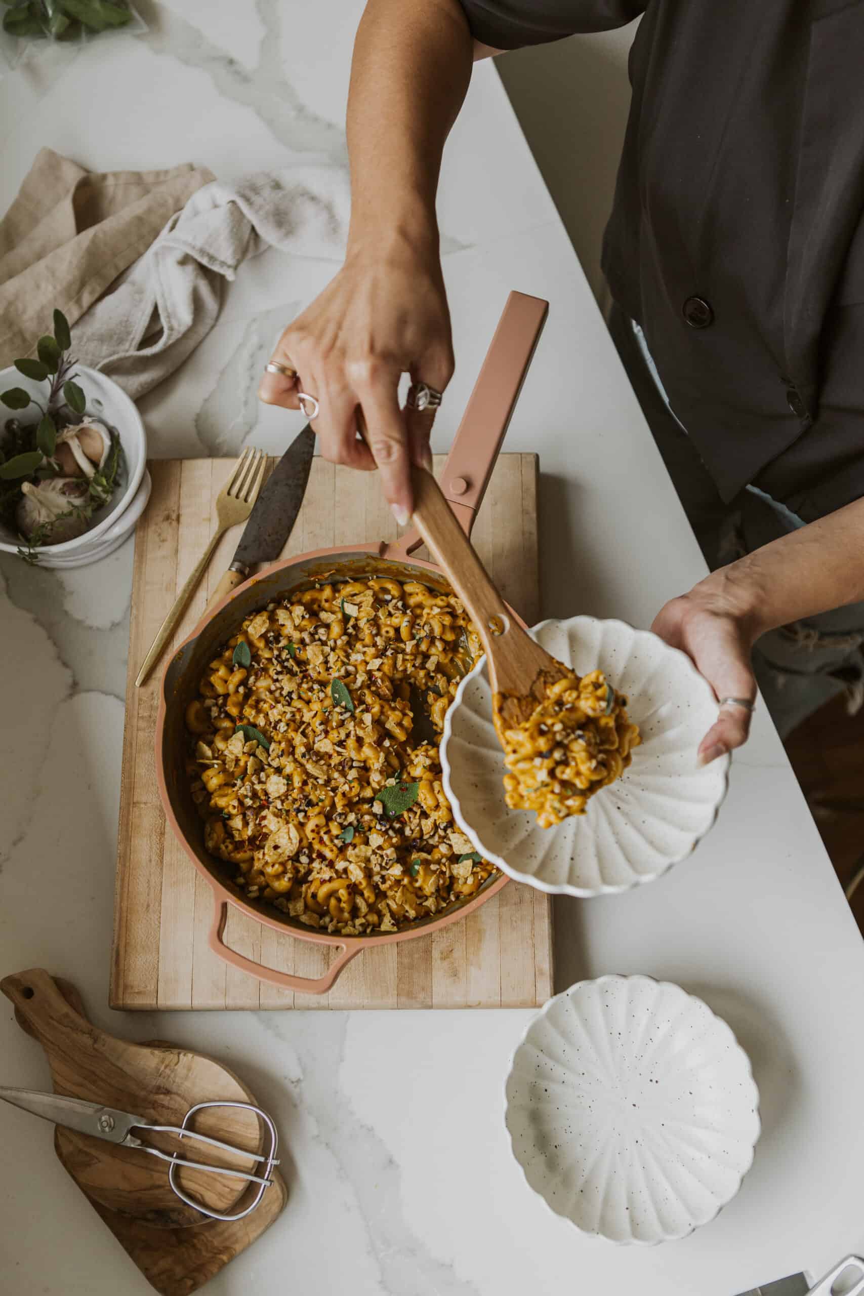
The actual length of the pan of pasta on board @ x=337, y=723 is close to 0.53 m.
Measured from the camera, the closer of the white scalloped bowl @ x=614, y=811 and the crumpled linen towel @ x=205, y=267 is the white scalloped bowl.
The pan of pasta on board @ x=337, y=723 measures 0.29 m across.
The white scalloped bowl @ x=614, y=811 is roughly 0.18 m across.
